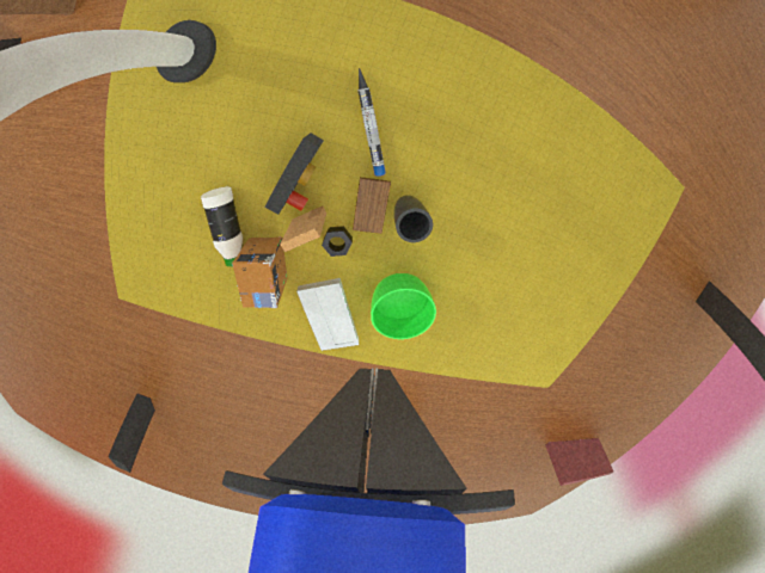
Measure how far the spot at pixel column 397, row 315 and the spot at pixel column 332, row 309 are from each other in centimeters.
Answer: About 11.1 cm.
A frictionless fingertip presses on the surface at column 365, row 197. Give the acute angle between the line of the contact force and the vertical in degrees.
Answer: About 1 deg.
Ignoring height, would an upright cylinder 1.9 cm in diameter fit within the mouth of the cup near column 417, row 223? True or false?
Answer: True.
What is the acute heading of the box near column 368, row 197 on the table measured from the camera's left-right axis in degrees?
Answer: About 81 deg.
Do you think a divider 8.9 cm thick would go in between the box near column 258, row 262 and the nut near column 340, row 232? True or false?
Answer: False.
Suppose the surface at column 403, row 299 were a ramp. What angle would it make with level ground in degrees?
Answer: About 0 deg.
